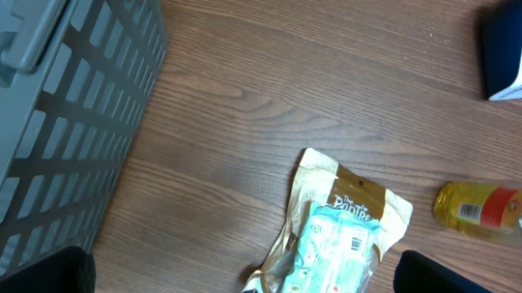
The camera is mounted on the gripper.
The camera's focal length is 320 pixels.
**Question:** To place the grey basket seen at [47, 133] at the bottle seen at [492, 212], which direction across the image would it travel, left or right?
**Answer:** right

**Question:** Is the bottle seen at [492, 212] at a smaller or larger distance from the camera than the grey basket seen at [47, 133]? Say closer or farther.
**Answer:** farther

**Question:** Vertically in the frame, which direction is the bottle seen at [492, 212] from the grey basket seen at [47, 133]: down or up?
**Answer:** down

